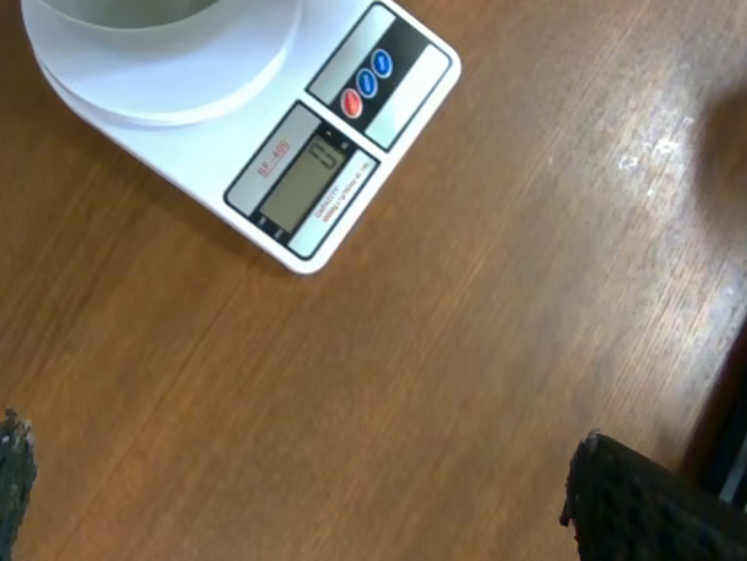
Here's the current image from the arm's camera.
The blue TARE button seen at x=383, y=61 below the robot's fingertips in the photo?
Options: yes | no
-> no
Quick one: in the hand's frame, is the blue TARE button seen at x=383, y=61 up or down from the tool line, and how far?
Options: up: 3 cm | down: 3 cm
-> up: 3 cm
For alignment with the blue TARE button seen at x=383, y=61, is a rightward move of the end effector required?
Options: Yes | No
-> Yes
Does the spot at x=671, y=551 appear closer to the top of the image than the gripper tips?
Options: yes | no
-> no
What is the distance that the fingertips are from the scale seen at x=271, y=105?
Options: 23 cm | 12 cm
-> 23 cm
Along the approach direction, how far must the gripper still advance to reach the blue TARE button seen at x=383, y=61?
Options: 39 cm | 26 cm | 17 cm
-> 26 cm
